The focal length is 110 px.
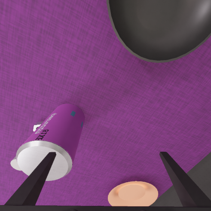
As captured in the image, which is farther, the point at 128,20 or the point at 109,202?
the point at 109,202

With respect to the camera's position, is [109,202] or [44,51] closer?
[44,51]

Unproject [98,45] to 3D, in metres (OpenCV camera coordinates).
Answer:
(-0.012, -0.102, 0.192)

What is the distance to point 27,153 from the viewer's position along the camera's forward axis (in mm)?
120

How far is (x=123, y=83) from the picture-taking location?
0.217m

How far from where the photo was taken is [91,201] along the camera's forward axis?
362mm

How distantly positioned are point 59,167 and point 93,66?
16.6cm

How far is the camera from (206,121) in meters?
0.256

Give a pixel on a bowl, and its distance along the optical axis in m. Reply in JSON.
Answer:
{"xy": [164, 21], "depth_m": 0.180}

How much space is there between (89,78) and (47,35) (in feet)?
0.304

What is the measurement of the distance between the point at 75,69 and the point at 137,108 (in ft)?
0.476

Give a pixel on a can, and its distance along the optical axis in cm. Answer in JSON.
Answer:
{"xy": [53, 139], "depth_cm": 12.5}

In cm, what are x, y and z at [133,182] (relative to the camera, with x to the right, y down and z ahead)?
(7.9, 21.6, 30.5)

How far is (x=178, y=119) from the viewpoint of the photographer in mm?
252

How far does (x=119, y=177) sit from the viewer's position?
0.322 metres

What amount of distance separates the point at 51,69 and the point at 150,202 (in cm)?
47.6

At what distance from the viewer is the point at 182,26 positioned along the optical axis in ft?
0.590

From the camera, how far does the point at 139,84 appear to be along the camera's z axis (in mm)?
219

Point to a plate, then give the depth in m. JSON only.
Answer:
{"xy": [133, 195], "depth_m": 0.349}
